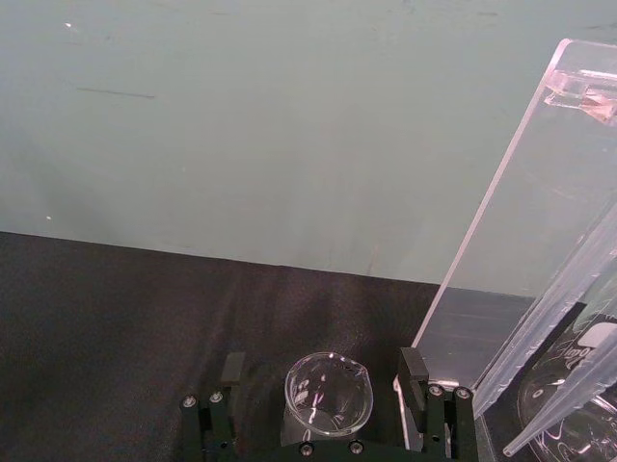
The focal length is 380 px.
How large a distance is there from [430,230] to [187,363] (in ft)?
1.959

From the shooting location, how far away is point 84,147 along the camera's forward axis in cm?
64.4

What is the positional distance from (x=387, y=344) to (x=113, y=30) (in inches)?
21.88

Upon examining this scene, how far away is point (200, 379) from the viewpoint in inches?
8.33

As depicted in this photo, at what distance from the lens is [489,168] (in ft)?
2.055

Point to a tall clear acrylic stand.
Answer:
(539,241)

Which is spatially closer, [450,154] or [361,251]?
[450,154]

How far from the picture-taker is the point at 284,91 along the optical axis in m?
0.567

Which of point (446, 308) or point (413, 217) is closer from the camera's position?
point (446, 308)

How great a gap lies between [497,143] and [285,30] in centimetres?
36.7

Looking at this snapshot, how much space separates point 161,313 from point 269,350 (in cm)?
7.4

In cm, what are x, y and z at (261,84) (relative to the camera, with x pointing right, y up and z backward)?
(-6.7, 22.0, -56.1)

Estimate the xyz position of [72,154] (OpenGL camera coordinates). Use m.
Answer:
(-0.407, 0.135, -0.654)

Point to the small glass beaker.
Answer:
[328, 409]

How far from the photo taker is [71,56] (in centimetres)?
54.9

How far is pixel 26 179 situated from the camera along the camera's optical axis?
694 mm

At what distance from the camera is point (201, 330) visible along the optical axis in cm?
23.6

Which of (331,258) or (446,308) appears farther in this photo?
(331,258)

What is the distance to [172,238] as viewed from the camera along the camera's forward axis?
776 millimetres
